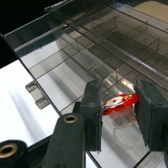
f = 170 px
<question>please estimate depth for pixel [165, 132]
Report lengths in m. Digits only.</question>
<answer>0.070</answer>
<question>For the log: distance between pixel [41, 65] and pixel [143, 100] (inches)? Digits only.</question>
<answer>5.4</answer>
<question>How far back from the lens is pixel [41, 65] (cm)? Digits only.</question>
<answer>19.2</answer>
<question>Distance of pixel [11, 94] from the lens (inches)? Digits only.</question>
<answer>11.5</answer>
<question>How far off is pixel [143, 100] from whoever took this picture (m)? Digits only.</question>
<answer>0.083</answer>
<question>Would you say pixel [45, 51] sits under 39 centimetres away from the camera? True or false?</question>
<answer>True</answer>
